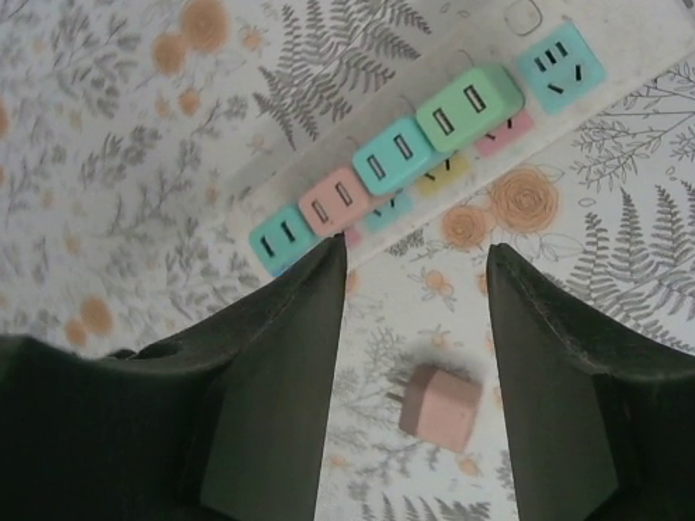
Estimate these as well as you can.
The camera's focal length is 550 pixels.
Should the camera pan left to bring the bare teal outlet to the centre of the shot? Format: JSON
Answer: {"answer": "no"}
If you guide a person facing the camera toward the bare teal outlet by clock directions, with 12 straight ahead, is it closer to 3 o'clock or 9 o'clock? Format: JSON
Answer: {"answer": "9 o'clock"}
